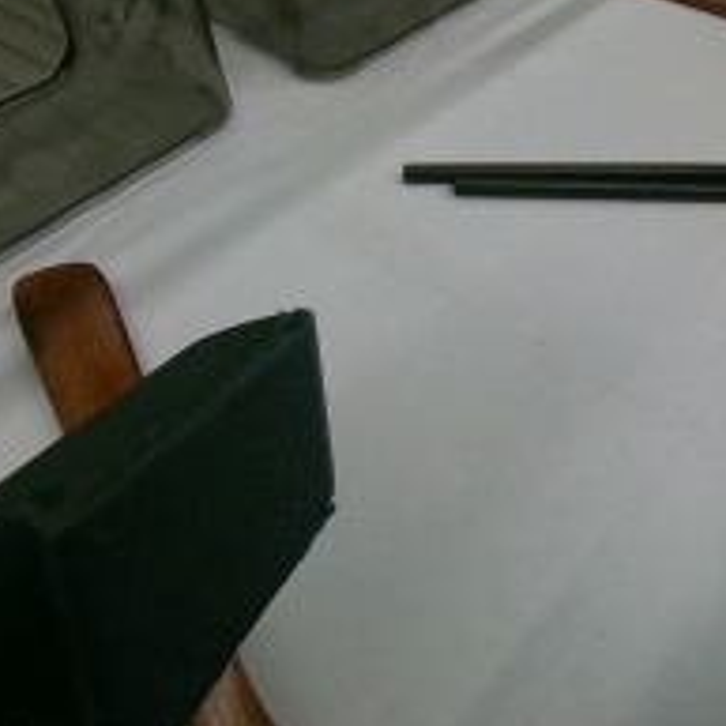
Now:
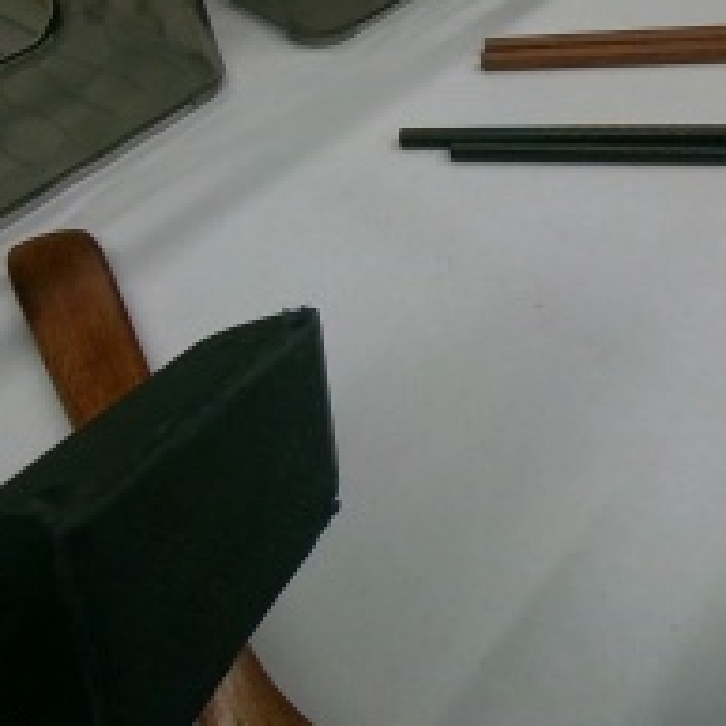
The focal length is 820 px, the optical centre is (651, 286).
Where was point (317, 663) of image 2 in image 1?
[317, 702]
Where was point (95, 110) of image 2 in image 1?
[104, 143]
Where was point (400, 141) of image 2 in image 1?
[404, 175]
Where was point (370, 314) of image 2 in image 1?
[373, 348]
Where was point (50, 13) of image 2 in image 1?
[65, 48]
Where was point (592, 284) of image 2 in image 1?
[593, 320]
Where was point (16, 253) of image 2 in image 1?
[22, 285]
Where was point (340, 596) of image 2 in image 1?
[340, 633]
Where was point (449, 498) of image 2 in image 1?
[450, 535]
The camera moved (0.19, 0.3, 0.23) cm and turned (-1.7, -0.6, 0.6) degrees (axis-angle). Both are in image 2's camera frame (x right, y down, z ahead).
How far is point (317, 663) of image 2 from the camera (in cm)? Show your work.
Match in image 1: (317, 702)
Lens distortion: small
Corrected for the turn = (317, 702) rotated by (1.7, 0.6, -0.6) degrees = (336, 674)
Shift in x = 336 - 317 = 19 px
Pixels from centre = 336 - 651 = -315 px
Depth = (focal length × move right - pixels from centre × move ahead) / shift = (820 × 0.19 - (-315) × 0.23) / 19 = (155.8 - (-72.45)) / 19 = 228.25 / 19 = 12.0 cm
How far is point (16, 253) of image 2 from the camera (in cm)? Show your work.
Match in image 1: (22, 285)
Lens distortion: small
Corrected for the turn = (22, 285) rotated by (1.7, 0.6, -0.6) degrees = (35, 267)
Shift in x = 35 - 16 = 19 px
Pixels from centre = 35 - 651 = -616 px
Depth = (focal length × move right - pixels from centre × move ahead) / shift = (820 × 0.19 - (-616) × 0.23) / 19 = (155.8 - (-141.68)) / 19 = 297.48 / 19 = 15.7 cm
